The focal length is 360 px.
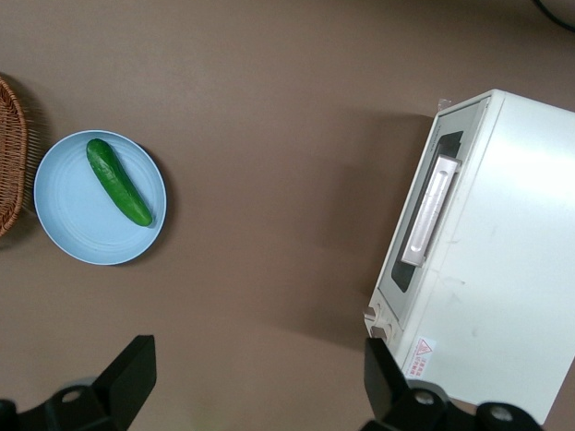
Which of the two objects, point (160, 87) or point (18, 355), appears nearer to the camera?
point (160, 87)

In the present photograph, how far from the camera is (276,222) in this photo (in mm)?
618

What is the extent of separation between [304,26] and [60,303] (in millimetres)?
650

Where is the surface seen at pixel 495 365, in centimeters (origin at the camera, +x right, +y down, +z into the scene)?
(24.8, 17.9, 42.0)

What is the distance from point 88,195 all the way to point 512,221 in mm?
638

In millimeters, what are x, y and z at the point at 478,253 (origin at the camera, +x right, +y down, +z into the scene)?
(217, 43, 400)

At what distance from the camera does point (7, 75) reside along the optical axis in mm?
596

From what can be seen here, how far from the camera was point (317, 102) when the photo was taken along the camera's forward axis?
0.589 metres

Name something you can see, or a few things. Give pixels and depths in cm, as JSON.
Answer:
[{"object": "door", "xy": [401, 270], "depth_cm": 49.7}]

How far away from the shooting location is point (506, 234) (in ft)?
1.301

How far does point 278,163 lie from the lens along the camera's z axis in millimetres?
604

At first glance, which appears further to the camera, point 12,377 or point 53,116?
point 12,377

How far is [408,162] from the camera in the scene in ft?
1.955

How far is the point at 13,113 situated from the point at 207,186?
13.60 inches

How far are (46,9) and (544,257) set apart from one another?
0.809 meters

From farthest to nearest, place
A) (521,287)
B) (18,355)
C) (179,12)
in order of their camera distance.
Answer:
1. (18,355)
2. (179,12)
3. (521,287)

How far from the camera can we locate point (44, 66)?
593mm

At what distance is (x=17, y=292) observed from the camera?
0.649 m
